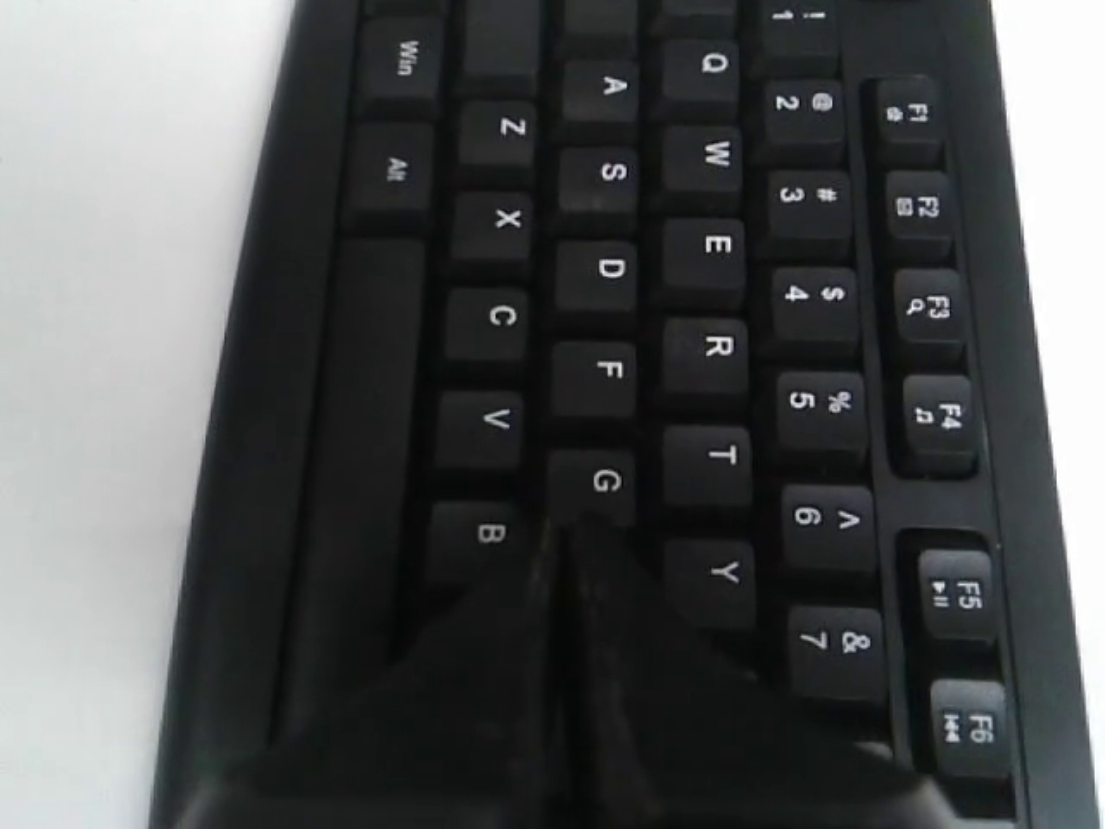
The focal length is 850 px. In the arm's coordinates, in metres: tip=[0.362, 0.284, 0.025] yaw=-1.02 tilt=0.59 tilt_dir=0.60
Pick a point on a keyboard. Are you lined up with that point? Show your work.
Keyboard: pixel (662, 266)
Spot straight below the gripper: (562, 613)
Gap right in the picture: about 0.017 m
Gap up in the picture: about 0.059 m
Picture right, in the arm's axes = (cos(yaw), sin(yaw)) = (cos(-1.02), sin(-1.02)) = (0.523, -0.852)
Picture up, in the arm's axes = (-sin(yaw), cos(yaw)) = (0.852, 0.523)
Move = gap right * picture right + gap up * picture up = 0.017 * (0.523, -0.852) + 0.059 * (0.852, 0.523) = (0.059, 0.016) m
Target = tip + move = (0.362, 0.284) + (0.059, 0.016) = (0.421, 0.300) m
Distance to move = sqrt(0.059^2 + 0.016^2) = 0.061 m
Lined up (within 0.02 m)? 0.061 >= 0.02, so no
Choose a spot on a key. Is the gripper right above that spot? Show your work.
Key: pixel (401, 50)
Spot straight below the gripper: (562, 613)
Gap right in the picture: about -0.032 m
Gap up in the picture: about 0.104 m
Picture right, in the arm's axes = (cos(yaw), sin(yaw)) = (cos(-1.02), sin(-1.02)) = (0.523, -0.852)
Picture up, in the arm's axes = (-sin(yaw), cos(yaw)) = (0.852, 0.523)
Move = gap right * picture right + gap up * picture up = -0.032 * (0.523, -0.852) + 0.104 * (0.852, 0.523) = (0.072, 0.082) m
Target = tip + move = (0.362, 0.284) + (0.072, 0.082) = (0.434, 0.366) m
Distance to move = sqrt(0.072^2 + 0.082^2) = 0.109 m
Lined up (within 0.02 m)? 0.109 >= 0.02, so no
